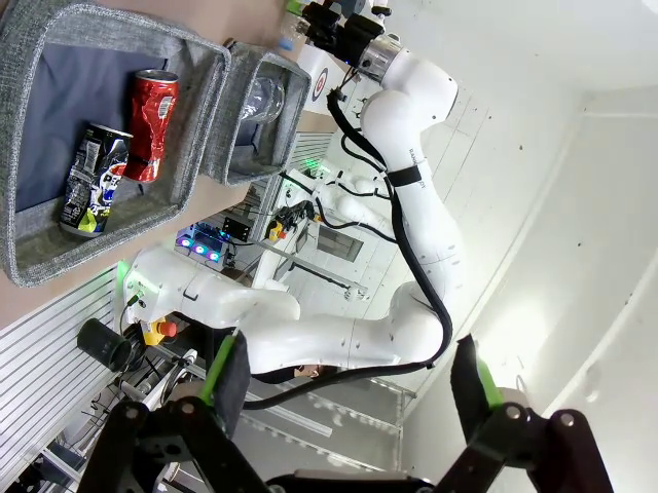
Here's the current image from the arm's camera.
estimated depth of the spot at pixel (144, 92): 1 foot
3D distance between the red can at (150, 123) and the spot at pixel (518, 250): 13 feet
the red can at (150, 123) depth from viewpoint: 1 foot
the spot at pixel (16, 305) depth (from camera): 1 foot
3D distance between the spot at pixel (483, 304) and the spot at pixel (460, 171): 5 feet
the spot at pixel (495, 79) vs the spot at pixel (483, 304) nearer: the spot at pixel (495, 79)
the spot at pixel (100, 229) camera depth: 1 foot
